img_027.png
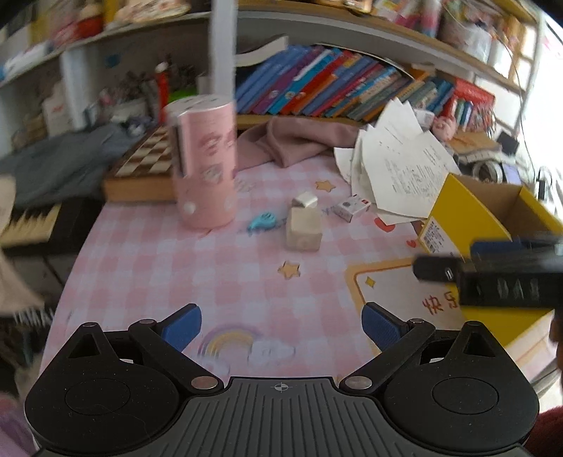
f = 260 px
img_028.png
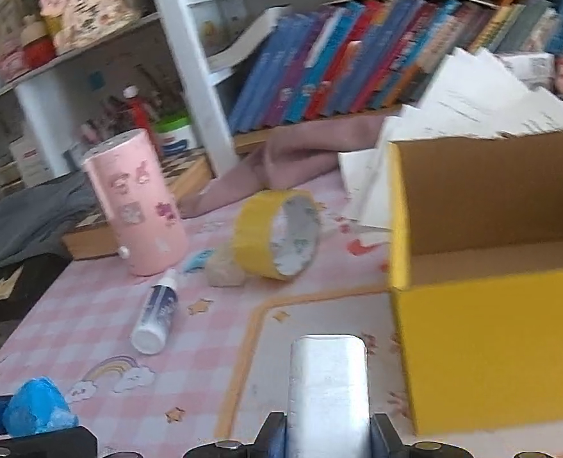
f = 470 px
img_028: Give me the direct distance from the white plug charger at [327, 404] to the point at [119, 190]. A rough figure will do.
My estimate is 449 mm.
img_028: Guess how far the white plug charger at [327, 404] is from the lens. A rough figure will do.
About 126 mm.
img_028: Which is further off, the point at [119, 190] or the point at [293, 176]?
It's the point at [293, 176].
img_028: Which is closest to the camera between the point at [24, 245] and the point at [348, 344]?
That's the point at [348, 344].
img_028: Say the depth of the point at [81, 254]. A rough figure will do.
Approximately 680 mm.
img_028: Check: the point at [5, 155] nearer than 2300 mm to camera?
Yes.
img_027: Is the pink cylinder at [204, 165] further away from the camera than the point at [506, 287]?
Yes.
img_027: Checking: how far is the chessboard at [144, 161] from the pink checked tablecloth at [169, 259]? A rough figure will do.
Straight line: 198 mm.
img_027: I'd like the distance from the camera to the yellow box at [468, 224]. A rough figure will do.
Depth: 261 mm.
